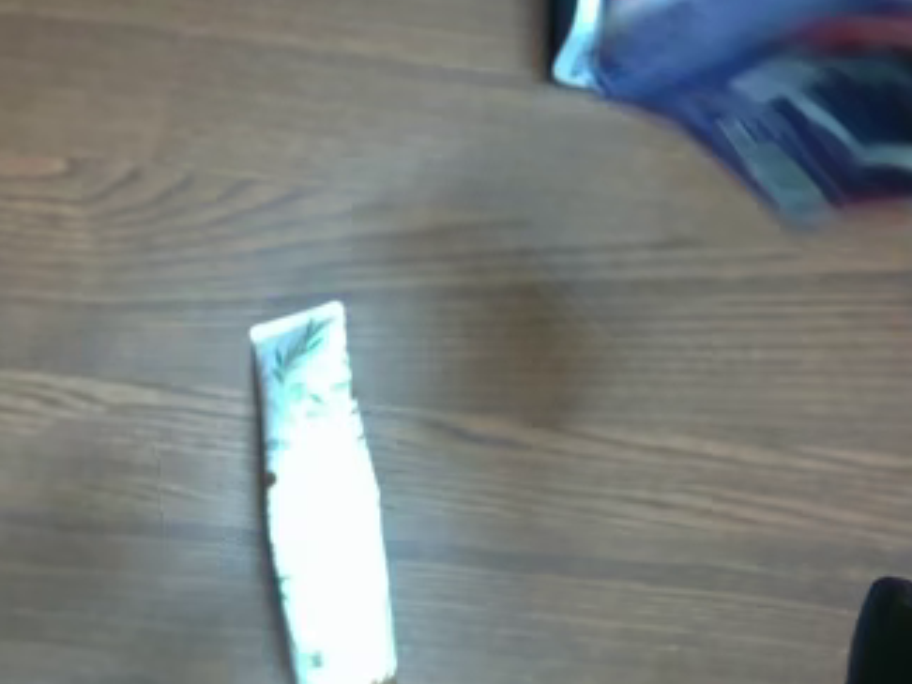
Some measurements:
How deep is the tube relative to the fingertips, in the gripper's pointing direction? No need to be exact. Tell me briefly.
28 centimetres forward.
